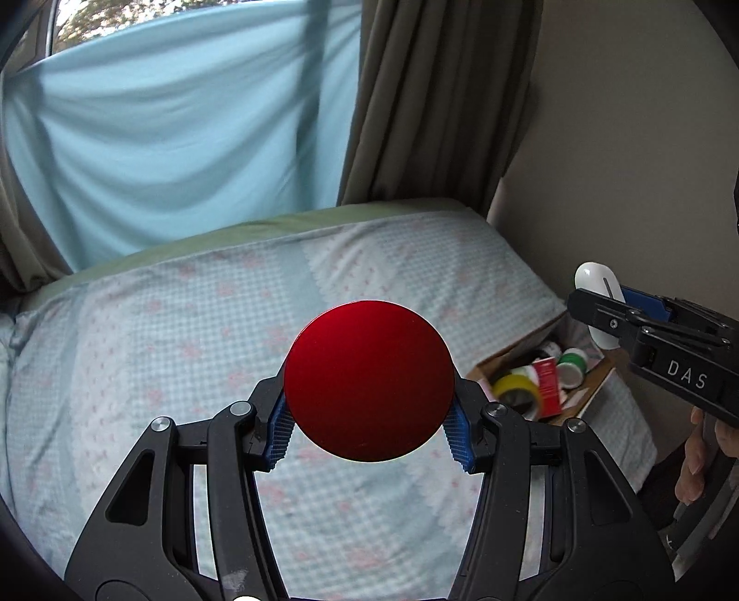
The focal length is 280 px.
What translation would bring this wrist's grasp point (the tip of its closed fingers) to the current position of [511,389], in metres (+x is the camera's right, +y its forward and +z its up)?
(0.221, 0.253, -0.132)

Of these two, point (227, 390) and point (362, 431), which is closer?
point (362, 431)

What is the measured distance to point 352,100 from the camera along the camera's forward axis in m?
0.757

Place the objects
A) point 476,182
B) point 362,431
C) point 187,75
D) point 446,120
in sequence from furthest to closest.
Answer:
1. point 476,182
2. point 446,120
3. point 187,75
4. point 362,431

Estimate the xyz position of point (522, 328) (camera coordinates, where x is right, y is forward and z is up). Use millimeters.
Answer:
(341, 571, -103)

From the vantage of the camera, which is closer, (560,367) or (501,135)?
(560,367)

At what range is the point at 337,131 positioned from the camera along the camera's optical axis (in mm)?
843

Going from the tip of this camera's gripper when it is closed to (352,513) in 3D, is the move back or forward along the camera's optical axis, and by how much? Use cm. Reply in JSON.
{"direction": "forward", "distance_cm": 17.3}

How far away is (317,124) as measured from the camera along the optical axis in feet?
2.644

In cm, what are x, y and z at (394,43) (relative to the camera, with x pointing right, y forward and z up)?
(6.0, 51.8, 59.0)

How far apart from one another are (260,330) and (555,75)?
107.9cm

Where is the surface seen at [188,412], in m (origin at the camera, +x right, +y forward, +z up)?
(-0.297, 0.358, -0.212)

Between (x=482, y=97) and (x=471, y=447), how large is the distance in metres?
0.989

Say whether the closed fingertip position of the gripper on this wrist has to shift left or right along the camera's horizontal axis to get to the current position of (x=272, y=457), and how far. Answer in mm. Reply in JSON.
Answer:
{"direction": "left", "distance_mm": 27}

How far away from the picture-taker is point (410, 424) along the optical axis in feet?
0.251

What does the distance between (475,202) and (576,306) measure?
3.106 ft

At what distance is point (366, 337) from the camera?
0.282ft

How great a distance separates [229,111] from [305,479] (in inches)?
35.33

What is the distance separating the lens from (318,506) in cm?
30.5

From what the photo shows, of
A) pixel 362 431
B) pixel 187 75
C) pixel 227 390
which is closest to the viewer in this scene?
pixel 362 431

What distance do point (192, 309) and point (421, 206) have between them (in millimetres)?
694

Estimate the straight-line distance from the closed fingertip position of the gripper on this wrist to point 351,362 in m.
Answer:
0.050

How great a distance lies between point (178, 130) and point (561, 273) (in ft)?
4.212

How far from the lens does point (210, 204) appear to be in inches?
31.91

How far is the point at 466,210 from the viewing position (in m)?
0.877

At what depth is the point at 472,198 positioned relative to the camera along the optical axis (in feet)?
3.212

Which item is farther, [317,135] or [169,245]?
[317,135]
